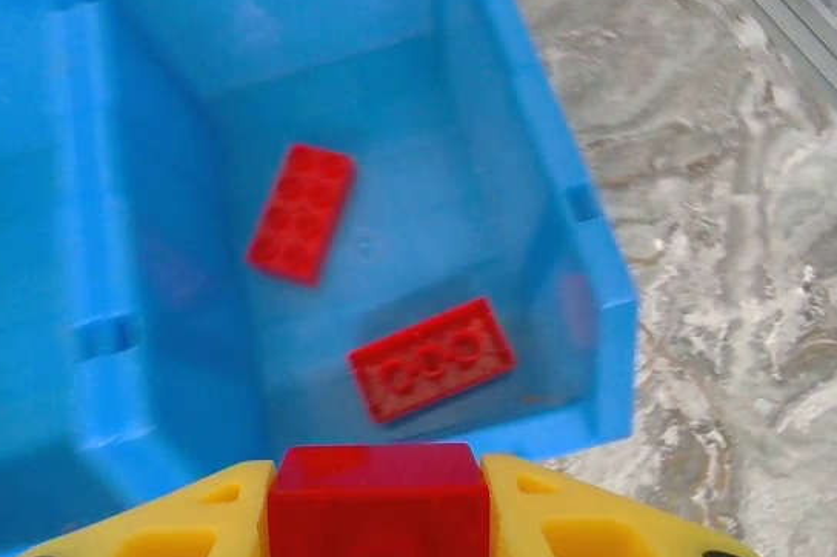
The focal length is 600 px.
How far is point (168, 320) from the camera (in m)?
0.205
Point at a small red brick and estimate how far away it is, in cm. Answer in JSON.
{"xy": [377, 533], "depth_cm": 7.7}
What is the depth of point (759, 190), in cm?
27.9
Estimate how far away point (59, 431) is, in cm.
28.7
